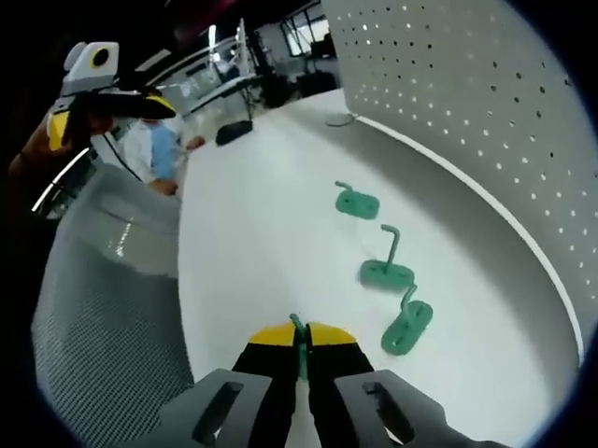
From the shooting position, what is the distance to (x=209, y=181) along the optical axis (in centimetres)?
31.8

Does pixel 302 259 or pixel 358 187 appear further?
pixel 358 187

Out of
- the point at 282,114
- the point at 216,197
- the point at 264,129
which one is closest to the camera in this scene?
the point at 216,197

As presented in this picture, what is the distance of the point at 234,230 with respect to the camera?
22.5 centimetres

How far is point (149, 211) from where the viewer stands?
0.27 m

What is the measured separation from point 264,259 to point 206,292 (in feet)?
0.24

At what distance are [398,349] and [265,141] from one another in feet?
1.25

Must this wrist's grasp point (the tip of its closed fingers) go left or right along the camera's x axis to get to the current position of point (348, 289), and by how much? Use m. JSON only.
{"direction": "right", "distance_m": 0.025}

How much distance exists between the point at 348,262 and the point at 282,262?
0.199ft

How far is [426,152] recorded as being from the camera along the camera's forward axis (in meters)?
0.22

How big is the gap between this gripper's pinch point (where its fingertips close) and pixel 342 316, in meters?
0.02

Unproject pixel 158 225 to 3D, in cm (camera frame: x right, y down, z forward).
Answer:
(-26.3, -1.0, 29.1)

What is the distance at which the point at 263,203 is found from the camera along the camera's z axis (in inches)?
9.44

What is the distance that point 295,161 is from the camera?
280 mm

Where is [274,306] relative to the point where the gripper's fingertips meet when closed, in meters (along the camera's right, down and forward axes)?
(-0.035, 0.009, 0.030)

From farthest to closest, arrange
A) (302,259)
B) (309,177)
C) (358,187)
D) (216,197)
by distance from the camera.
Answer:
1. (216,197)
2. (309,177)
3. (358,187)
4. (302,259)

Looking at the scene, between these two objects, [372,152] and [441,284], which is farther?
[372,152]

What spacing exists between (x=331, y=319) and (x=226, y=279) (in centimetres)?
11.0

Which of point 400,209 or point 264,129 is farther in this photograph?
point 264,129

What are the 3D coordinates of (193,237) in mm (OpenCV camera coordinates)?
(-146, 9, 238)

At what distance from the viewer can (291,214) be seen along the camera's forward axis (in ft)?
0.71

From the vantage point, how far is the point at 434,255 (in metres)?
0.14

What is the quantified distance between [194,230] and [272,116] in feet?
1.21

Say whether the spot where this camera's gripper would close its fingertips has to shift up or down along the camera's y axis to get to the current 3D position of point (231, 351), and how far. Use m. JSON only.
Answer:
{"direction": "down", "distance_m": 0.048}

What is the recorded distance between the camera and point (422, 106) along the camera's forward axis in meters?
0.18

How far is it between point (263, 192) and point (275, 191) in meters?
0.02

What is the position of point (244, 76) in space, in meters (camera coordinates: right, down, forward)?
(-0.230, -0.611, 0.579)
